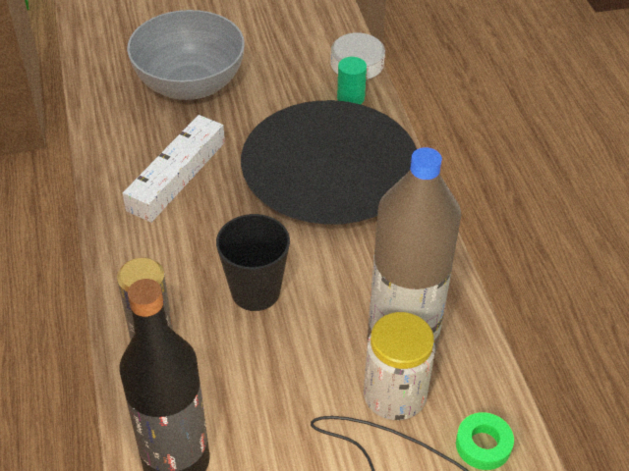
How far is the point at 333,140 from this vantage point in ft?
4.779

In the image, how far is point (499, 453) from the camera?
3.601 ft

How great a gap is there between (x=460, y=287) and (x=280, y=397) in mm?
284

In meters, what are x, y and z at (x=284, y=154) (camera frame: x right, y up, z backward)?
(-0.044, 0.118, -1.436)

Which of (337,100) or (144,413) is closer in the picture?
(144,413)

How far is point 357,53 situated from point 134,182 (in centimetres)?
42.6

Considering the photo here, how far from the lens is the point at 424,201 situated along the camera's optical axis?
1005mm

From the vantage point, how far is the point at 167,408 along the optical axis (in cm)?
96.4

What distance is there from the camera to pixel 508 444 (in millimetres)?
1105

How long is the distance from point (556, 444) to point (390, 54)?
128.2 cm

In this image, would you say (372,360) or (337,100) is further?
(337,100)

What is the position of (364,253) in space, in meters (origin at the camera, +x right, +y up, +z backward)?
(0.066, -0.024, -1.316)

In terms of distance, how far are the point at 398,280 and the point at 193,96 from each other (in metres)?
0.548

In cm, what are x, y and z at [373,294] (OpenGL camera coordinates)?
(6.8, -6.8, -113.5)

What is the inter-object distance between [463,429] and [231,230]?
0.369 meters

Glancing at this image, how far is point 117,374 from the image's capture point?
1185 mm

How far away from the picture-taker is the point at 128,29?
5.369 feet

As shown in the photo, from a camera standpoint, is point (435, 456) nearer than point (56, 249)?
Yes

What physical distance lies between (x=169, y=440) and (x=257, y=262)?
32.8 cm

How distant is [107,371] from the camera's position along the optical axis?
1.187 m

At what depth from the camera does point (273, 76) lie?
1.561 metres

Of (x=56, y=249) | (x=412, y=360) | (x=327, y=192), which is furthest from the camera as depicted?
(x=56, y=249)

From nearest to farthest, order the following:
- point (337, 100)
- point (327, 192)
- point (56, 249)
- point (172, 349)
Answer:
point (172, 349) → point (327, 192) → point (337, 100) → point (56, 249)
